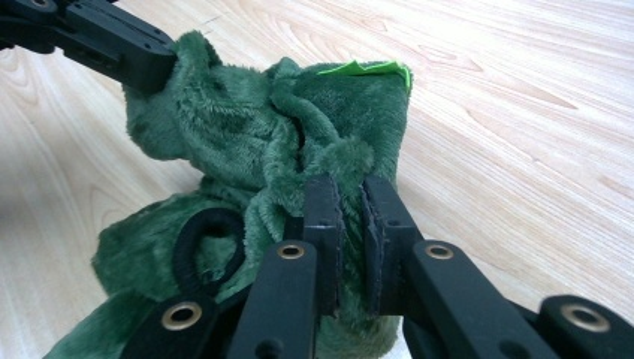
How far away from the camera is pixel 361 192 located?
9.6 centimetres

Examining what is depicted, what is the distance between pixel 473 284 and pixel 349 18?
1.082 ft

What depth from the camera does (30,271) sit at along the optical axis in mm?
196

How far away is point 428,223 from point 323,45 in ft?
0.663

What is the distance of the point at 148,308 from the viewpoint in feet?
0.461

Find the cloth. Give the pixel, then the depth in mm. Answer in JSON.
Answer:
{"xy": [219, 114], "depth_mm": 142}

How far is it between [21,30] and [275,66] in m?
0.098

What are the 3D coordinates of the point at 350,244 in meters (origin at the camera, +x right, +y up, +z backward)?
(0.010, -0.018, -0.091)

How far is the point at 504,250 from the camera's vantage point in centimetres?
17.5

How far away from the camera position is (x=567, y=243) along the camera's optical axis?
0.174 m

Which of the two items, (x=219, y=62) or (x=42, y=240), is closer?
(x=219, y=62)

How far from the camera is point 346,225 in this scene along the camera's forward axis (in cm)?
9.2

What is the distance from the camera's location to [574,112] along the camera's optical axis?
228 millimetres

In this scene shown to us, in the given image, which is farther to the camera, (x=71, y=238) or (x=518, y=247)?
(x=71, y=238)

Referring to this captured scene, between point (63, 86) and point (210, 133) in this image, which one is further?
point (63, 86)

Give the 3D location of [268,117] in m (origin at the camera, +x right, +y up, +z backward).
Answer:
(-0.019, 0.025, -0.130)

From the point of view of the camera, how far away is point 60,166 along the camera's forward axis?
247 millimetres

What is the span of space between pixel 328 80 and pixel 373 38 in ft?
0.660
